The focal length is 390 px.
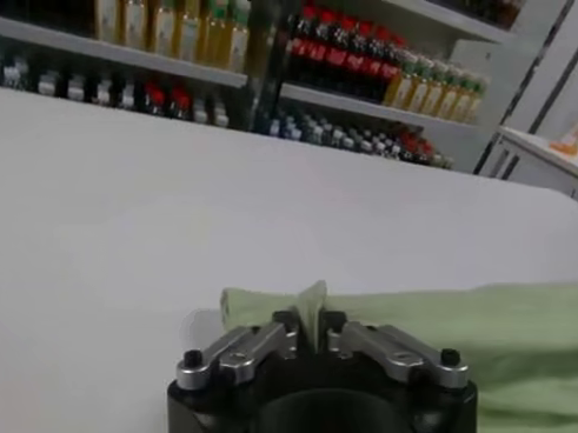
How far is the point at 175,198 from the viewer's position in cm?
37.2

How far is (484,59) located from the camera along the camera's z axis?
1.61 m

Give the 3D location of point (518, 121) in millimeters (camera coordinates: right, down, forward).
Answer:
(1495, -615, 2538)

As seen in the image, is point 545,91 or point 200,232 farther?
point 545,91

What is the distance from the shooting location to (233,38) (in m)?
1.17

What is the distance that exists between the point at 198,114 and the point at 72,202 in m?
0.99

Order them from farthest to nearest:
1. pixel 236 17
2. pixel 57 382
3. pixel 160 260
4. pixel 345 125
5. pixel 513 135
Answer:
pixel 345 125 → pixel 513 135 → pixel 236 17 → pixel 160 260 → pixel 57 382

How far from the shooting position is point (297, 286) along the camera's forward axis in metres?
0.32

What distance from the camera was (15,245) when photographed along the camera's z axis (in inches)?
10.30

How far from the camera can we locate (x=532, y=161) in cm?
134.9

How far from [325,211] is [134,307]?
248mm

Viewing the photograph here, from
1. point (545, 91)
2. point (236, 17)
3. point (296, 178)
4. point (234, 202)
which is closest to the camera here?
point (234, 202)

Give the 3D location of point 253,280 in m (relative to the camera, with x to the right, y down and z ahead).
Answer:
(-0.028, 0.051, 0.306)

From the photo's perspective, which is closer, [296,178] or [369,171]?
[296,178]

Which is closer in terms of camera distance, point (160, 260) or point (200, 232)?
point (160, 260)

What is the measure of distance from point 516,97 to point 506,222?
3.706ft

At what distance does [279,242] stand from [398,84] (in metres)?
1.24

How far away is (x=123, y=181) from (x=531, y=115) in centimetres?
285.5

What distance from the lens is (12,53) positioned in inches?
46.04

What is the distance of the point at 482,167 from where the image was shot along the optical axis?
1.60 meters

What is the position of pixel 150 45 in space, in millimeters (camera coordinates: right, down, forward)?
(-403, -495, 1123)

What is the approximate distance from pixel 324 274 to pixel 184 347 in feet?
0.48

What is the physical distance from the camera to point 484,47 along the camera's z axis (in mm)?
1618
